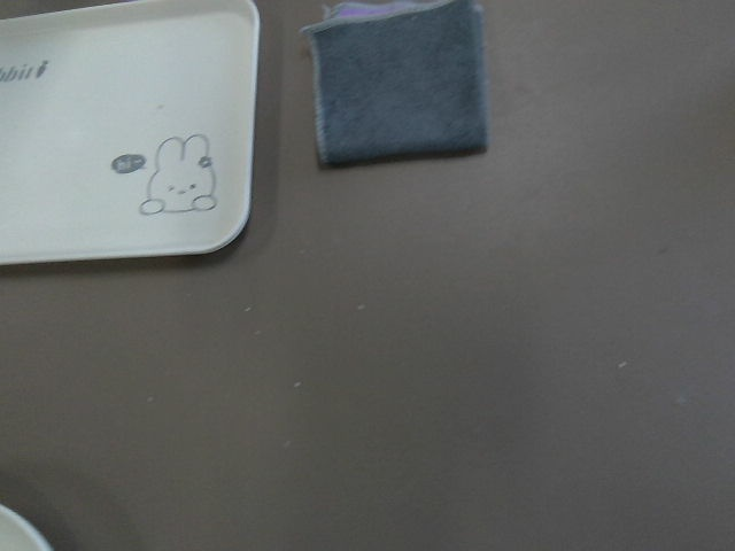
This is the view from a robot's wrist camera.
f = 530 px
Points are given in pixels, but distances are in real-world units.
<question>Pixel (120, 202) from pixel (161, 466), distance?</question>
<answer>Roughly 19.3 cm.</answer>
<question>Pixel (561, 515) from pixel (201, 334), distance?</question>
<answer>Roughly 25.3 cm.</answer>
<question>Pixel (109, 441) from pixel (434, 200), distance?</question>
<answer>Roughly 27.3 cm.</answer>
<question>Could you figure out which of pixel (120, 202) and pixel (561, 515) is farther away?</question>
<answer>Pixel (120, 202).</answer>
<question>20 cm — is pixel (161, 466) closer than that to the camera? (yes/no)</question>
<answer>No.</answer>
